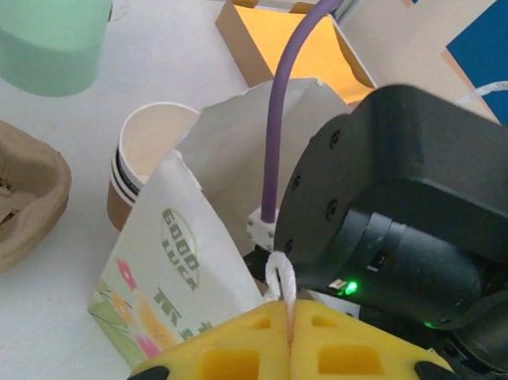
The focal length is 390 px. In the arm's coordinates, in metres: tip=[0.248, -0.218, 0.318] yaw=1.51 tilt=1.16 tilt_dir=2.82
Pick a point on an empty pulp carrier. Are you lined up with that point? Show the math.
Empty pulp carrier: pixel (5, 188)
Going straight down, the gripper lands: below the image
Offset right in the image ≈ -0.118 m
Offset up in the image ≈ 0.156 m
Image right, in the arm's axes = (cos(yaw), sin(yaw)) = (cos(1.51), sin(1.51)) = (0.061, 0.998)
Image up, in the arm's axes = (-sin(yaw), cos(yaw)) = (-0.998, 0.061)
Move = offset right × image right + offset up × image up = -0.118 × (0.061, 0.998) + 0.156 × (-0.998, 0.061) = (-0.163, -0.108) m
Goal = tip + move = (0.248, -0.218) + (-0.163, -0.108) = (0.085, -0.326) m
Distance to move = √((-0.163)² + (-0.108)²) = 0.196 m
Lined up (within 0.02 m)? 0.196 ≥ 0.02, so no
